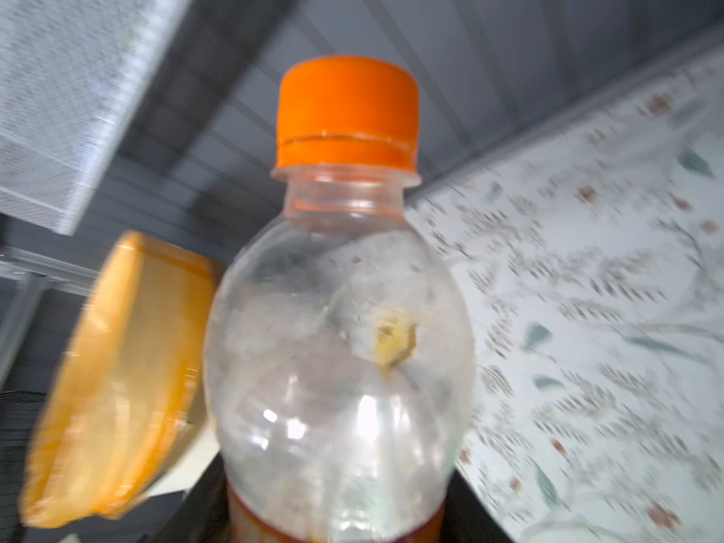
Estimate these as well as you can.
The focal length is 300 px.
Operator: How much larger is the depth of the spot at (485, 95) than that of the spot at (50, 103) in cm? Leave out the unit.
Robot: 14.1
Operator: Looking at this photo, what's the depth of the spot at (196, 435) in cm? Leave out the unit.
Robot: 26.1
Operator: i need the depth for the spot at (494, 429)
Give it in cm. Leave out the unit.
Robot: 31.6
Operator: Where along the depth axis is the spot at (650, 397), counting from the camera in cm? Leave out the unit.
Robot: 25.8
